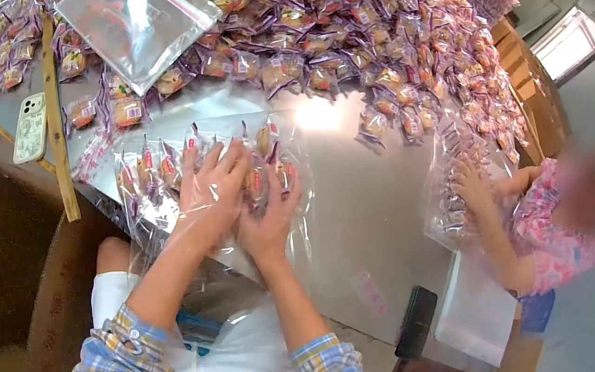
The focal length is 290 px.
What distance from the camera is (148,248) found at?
1.222 feet

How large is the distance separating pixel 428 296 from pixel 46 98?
93.3 cm

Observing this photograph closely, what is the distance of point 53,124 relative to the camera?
0.39 meters

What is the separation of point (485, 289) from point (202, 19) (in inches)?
35.18

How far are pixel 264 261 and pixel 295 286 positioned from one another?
0.196 feet

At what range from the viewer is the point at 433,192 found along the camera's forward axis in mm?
692

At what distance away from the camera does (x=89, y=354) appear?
0.681 ft

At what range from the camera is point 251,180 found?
447 mm

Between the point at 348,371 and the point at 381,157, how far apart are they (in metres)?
0.48

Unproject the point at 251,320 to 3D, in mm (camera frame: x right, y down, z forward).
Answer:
(-89, 279, 541)

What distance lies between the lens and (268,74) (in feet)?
1.87

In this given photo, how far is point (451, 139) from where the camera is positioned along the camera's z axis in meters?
0.74

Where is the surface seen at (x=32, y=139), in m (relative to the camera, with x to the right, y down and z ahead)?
(-0.500, -0.107, 0.366)

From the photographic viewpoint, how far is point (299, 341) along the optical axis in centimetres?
37.0

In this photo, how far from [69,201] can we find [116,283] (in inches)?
6.80

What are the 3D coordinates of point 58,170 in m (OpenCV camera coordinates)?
(-0.412, -0.038, 0.370)

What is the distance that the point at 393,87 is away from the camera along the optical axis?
68.3 centimetres
